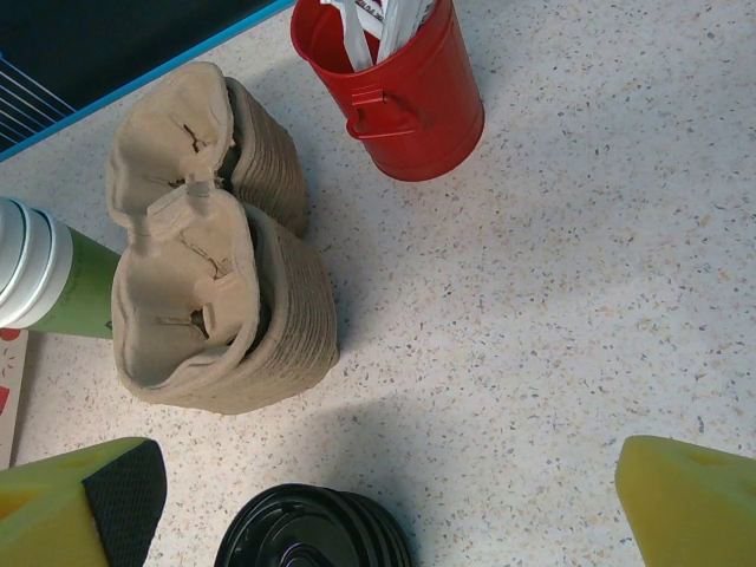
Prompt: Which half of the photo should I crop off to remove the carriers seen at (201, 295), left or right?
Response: left

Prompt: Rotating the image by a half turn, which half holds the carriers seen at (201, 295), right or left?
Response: right

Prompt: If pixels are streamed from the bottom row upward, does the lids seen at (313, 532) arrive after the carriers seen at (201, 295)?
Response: no

